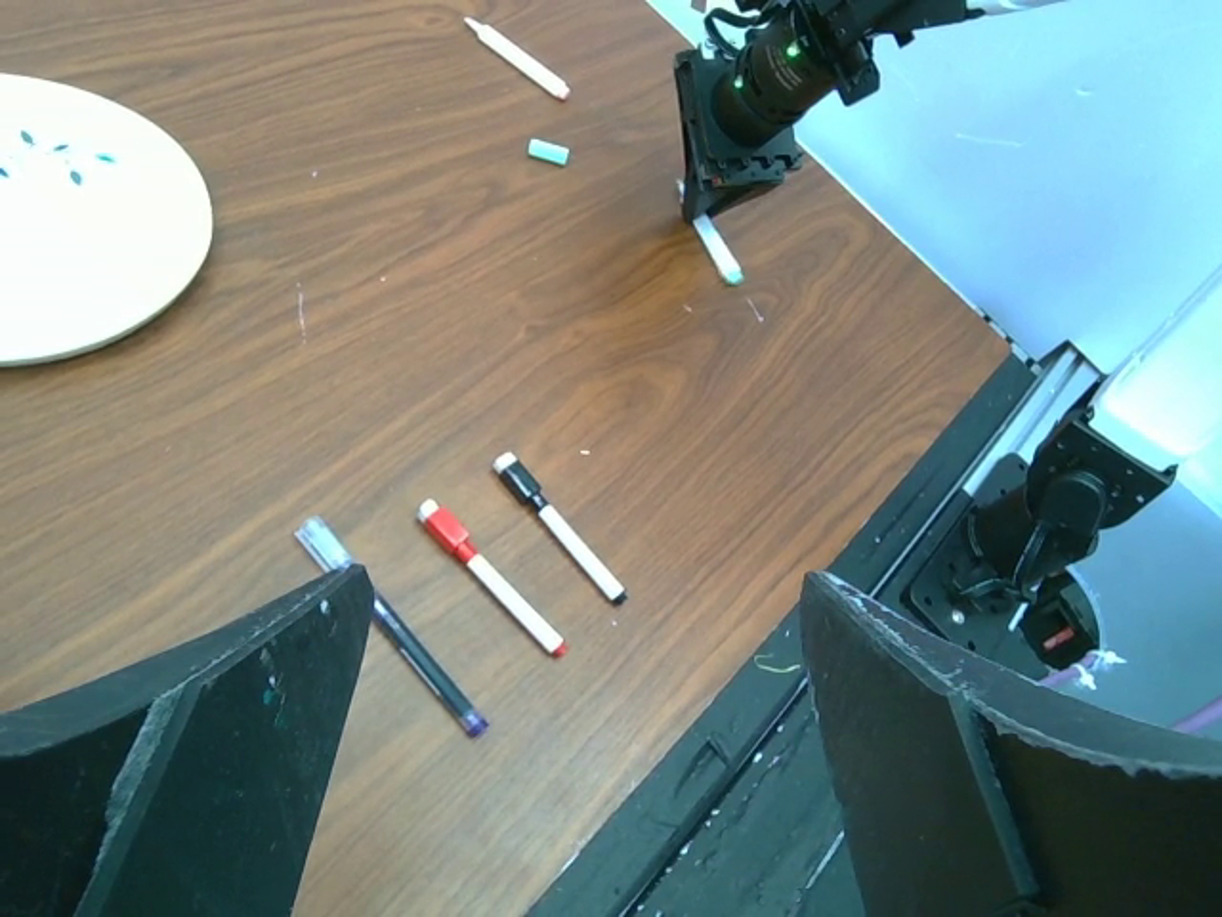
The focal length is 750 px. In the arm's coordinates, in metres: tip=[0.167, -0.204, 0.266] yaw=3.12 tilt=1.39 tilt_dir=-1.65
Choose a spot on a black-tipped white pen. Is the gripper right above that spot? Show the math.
Black-tipped white pen: pixel (510, 472)
Spot straight below the gripper: (430, 777)
Gap right in the image ≈ 0.024 m
Gap up in the image ≈ 0.167 m
Image right, in the arm's axes = (cos(yaw), sin(yaw)) = (cos(3.12), sin(3.12)) = (-1.000, 0.022)
Image up, in the arm's axes = (-sin(yaw), cos(yaw)) = (-0.022, -1.000)
Move = gap right × image right + gap up × image up = 0.024 × (-1.000, 0.022) + 0.167 × (-0.022, -1.000) = (-0.028, -0.166) m
New position = tip + move = (0.167, -0.204) + (-0.028, -0.166) = (0.139, -0.370) m
Length of the move = √((-0.028)² + (-0.166)²) = 0.168 m
Lined up (within 0.02 m)? 0.168 ≥ 0.02, so no
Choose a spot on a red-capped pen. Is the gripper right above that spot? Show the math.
Red-capped pen: pixel (440, 520)
Spot straight below the gripper: (430, 777)
Gap right in the image ≈ -0.013 m
Gap up in the image ≈ 0.129 m
Image right, in the arm's axes = (cos(yaw), sin(yaw)) = (cos(3.12), sin(3.12)) = (-1.000, 0.022)
Image up, in the arm's axes = (-sin(yaw), cos(yaw)) = (-0.022, -1.000)
Move = gap right × image right + gap up × image up = -0.013 × (-1.000, 0.022) + 0.129 × (-0.022, -1.000) = (0.010, -0.129) m
New position = tip + move = (0.167, -0.204) + (0.010, -0.129) = (0.177, -0.333) m
Length of the move = √(0.010² + (-0.129)²) = 0.129 m
Lined up (within 0.02 m)? 0.129 ≥ 0.02, so no
